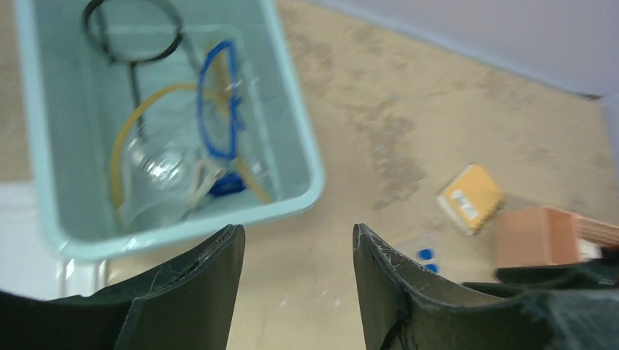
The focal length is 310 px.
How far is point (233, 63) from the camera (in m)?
0.38
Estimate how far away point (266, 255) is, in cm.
39.3
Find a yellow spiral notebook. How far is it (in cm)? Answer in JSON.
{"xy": [471, 198], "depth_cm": 50.6}
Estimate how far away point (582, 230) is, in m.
0.50
